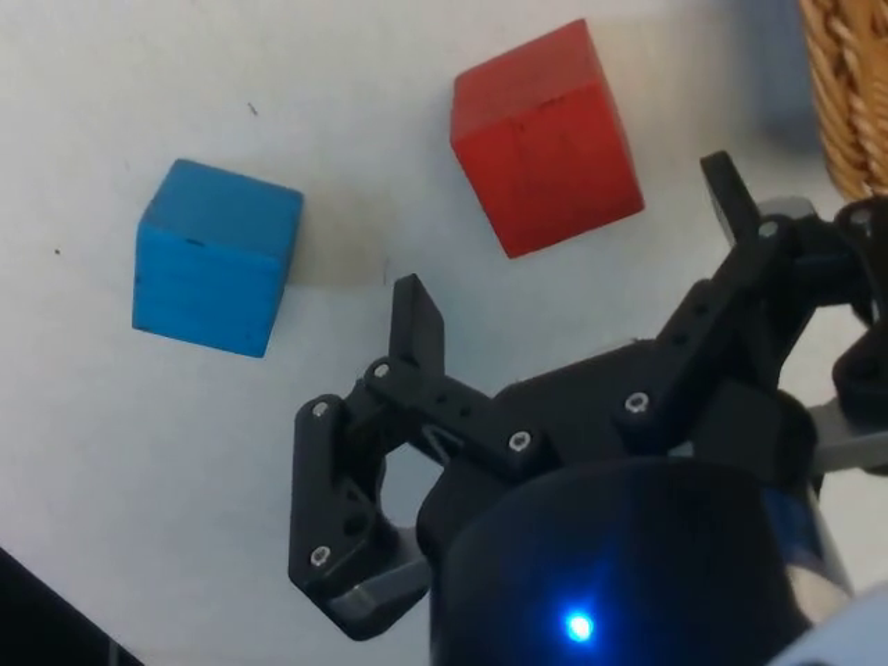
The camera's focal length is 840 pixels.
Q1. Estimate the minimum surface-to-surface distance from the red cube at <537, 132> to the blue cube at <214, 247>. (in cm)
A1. 7.3 cm

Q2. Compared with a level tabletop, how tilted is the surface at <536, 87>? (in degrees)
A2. 89°

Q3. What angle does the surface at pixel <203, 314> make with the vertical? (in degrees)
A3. 89°

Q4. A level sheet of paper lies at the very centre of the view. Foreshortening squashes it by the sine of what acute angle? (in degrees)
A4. 50°

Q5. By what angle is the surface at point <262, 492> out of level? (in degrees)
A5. 0°

